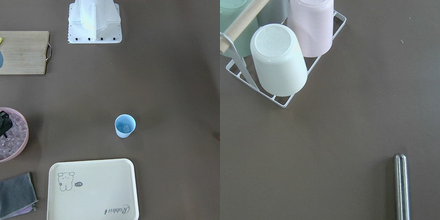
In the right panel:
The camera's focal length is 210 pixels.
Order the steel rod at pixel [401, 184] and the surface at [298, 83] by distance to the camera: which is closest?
the surface at [298, 83]
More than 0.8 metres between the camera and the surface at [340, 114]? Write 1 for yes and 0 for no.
0
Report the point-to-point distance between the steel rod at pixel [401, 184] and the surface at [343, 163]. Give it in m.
about 0.108 metres
